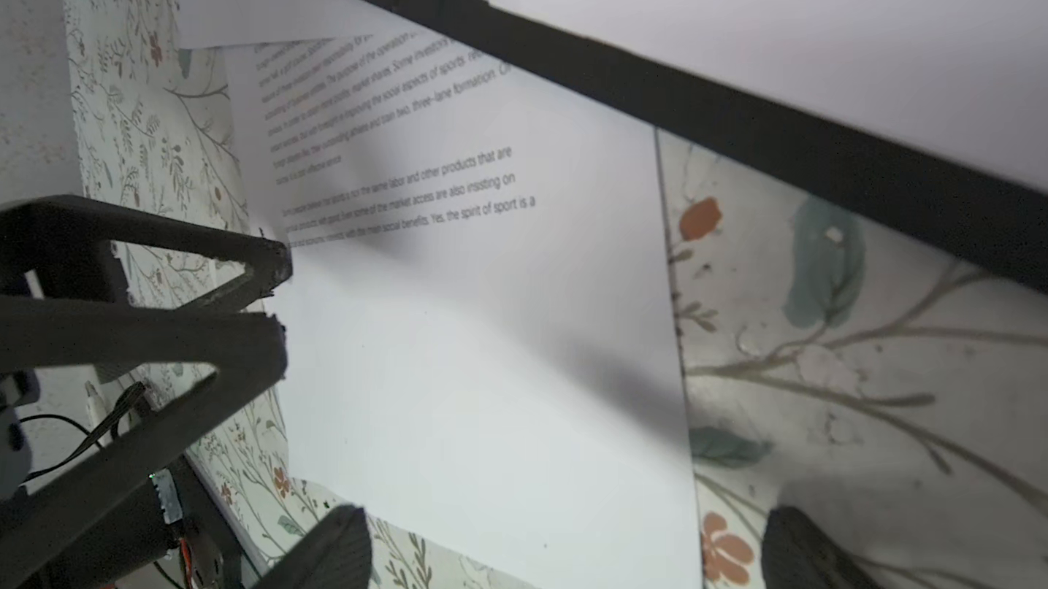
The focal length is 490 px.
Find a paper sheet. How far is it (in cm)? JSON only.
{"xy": [482, 394], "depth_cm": 14.5}
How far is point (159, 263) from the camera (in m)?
0.329
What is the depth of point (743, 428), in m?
0.098
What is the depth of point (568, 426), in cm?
12.6
